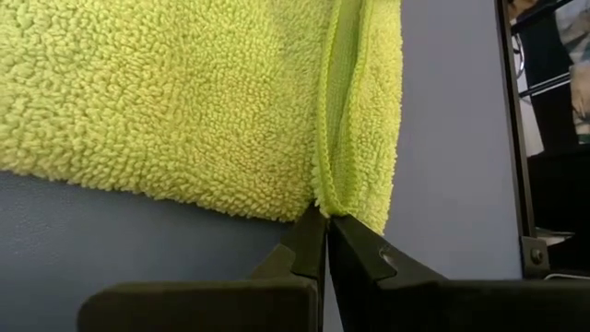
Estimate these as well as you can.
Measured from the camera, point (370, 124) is 12 centimetres away.
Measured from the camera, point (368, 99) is 12 centimetres away.
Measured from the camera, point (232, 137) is 10 centimetres away.
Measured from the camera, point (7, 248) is 7 centimetres away.
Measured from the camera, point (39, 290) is 8 centimetres away.
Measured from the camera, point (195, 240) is 9 centimetres away.
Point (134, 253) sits 9 centimetres from the camera.
